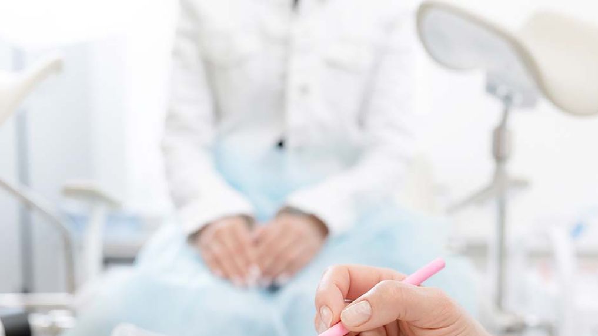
**Which is the more faraway one, the metal stand near <501, 218> or the pink pen near <343, 330>?**
The metal stand

